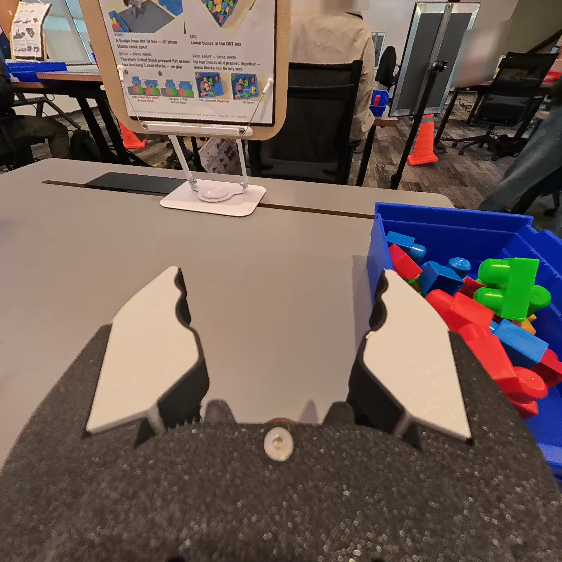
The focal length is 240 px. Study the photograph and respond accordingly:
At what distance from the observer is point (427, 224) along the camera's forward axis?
35.7cm

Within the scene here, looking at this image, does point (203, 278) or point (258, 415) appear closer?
point (258, 415)

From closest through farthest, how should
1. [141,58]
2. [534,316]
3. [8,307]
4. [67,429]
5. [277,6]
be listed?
[67,429] → [534,316] → [8,307] → [277,6] → [141,58]

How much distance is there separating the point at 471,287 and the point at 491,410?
30.0 centimetres

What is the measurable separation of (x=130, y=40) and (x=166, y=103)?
9.3cm

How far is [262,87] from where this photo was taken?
0.408m

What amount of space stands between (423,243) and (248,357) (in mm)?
322

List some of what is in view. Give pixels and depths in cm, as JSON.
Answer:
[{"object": "blue bin", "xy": [456, 219], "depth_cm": 34.6}, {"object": "green block", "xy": [511, 289], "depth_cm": 24.0}, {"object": "black plate", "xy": [137, 182], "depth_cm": 64.0}, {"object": "instruction board", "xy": [194, 66], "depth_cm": 40.4}, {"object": "white stand", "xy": [212, 197], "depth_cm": 56.3}]

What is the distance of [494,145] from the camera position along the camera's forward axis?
3211 millimetres

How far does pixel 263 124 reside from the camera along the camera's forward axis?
0.435 m

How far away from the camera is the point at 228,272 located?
1.273 ft

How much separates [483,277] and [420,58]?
1.043 m

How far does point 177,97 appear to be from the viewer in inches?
16.95

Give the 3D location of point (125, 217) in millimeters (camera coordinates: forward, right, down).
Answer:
(507, -335, -136)

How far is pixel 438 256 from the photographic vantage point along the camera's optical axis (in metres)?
0.385

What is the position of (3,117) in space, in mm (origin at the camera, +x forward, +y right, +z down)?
(1649, -1944, -1143)

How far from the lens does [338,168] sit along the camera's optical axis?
1.184 metres

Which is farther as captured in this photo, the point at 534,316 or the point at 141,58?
the point at 141,58
